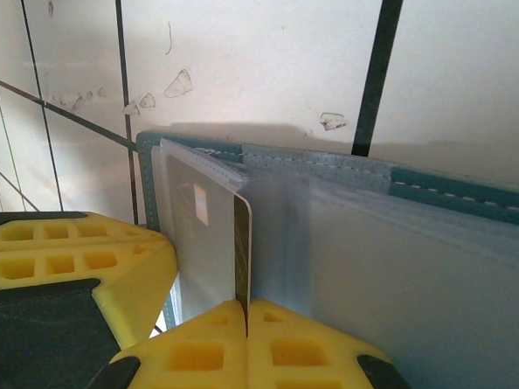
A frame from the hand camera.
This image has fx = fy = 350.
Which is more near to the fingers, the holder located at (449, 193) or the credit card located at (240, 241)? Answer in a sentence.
Out of the holder located at (449, 193) and the credit card located at (240, 241), the TCP is closer to the credit card.
